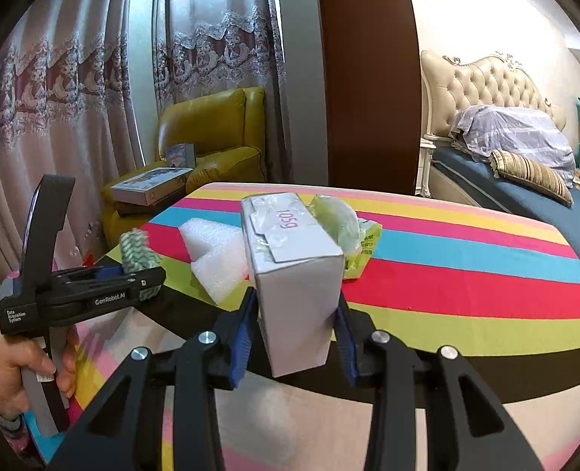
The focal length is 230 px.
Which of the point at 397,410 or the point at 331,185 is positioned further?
the point at 331,185

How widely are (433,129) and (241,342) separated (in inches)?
77.75

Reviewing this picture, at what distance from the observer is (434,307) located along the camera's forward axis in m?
0.17

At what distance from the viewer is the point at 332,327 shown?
10.8 cm

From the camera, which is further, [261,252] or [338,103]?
[338,103]

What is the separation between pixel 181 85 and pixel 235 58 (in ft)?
1.69

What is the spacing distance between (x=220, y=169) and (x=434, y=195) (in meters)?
1.47

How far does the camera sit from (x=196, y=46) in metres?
1.28

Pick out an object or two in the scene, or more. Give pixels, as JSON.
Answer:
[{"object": "cream tufted headboard", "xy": [480, 82]}, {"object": "blue bed", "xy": [523, 199]}]

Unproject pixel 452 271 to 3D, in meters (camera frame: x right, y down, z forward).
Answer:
(0.176, 0.039, 0.207)

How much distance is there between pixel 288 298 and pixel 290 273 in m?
0.01

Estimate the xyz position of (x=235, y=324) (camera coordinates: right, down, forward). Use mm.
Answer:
(-22, 35, 86)

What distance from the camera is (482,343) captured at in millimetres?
130

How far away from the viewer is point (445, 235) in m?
0.26

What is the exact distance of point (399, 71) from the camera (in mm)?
457

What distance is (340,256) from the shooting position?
0.09m

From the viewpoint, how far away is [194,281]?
24.2 cm

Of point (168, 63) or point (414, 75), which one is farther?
point (168, 63)
